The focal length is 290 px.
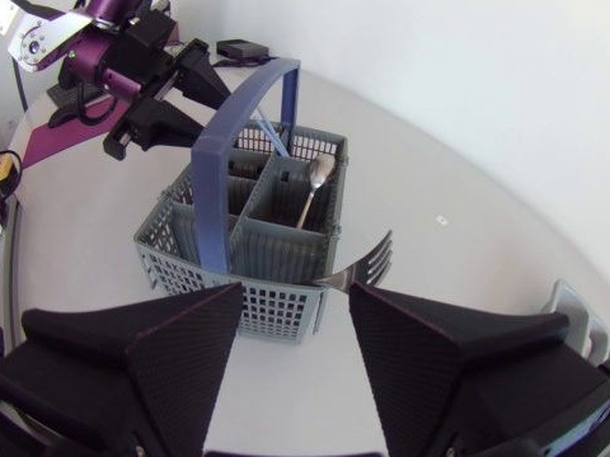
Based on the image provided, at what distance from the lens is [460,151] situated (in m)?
0.62

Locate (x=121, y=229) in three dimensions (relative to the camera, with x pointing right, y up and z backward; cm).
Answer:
(-25.3, -0.4, -34.2)

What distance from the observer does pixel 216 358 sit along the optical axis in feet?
0.31

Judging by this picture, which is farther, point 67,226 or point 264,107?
point 264,107

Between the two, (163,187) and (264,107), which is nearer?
(163,187)

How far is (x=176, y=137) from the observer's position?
22.2cm

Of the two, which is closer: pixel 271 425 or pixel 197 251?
pixel 271 425

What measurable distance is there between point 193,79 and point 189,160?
0.779 feet

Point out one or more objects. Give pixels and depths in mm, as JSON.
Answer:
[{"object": "basket", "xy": [243, 229], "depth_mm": 230}, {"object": "fork", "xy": [369, 264], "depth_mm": 163}]

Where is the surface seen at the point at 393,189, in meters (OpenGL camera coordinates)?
(0.151, 0.065, -0.475)

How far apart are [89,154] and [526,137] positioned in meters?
0.92

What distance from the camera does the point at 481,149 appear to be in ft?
1.88

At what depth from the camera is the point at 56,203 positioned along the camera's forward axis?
35.3cm

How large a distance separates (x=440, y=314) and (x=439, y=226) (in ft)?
1.30

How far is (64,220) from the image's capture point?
33.4cm

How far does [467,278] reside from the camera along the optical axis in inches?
14.06

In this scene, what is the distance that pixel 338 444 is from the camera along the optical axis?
20.6 cm

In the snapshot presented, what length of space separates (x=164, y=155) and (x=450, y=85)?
642 millimetres
